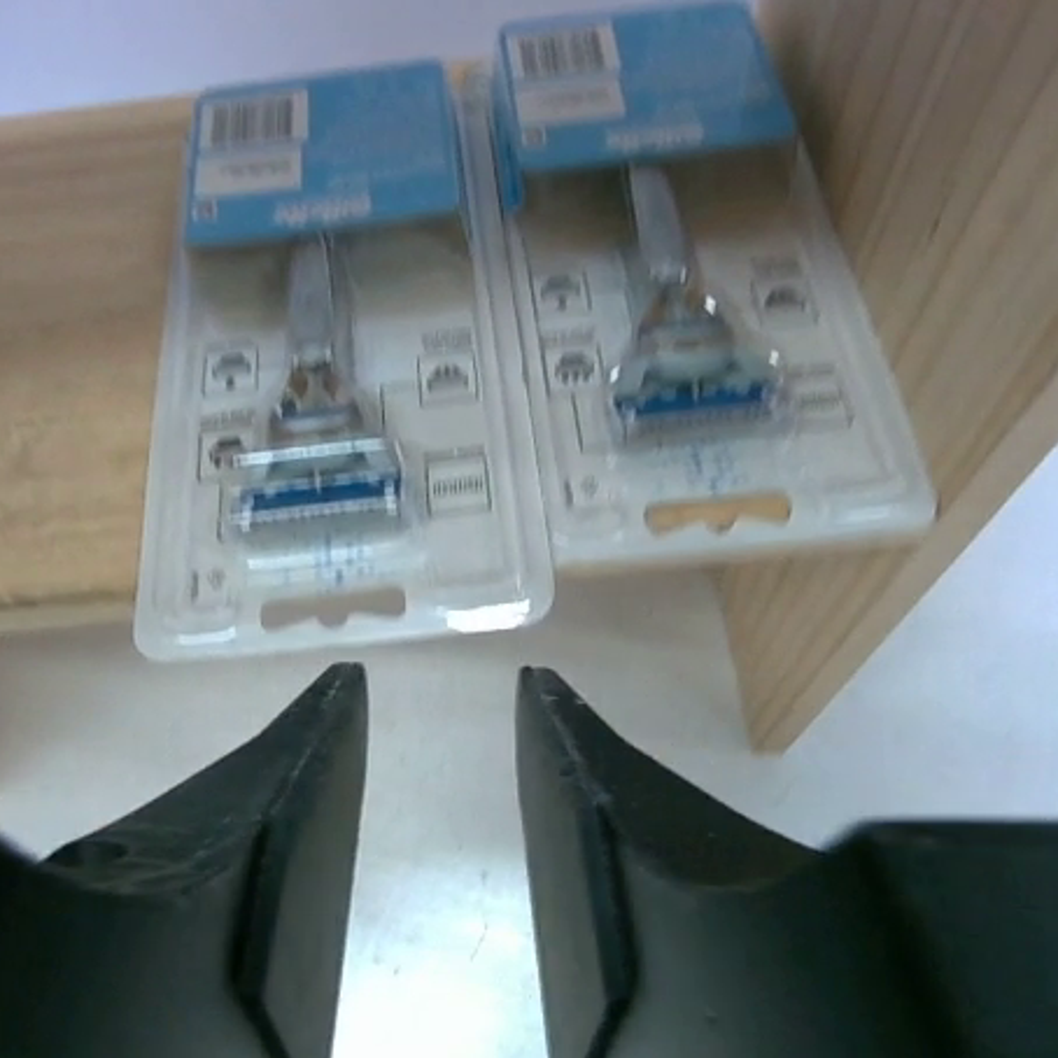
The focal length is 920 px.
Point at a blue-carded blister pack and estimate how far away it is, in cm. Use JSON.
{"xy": [718, 413], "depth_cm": 23.7}
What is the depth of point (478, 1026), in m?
0.372
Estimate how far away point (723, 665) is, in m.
0.437
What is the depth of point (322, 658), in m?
0.454
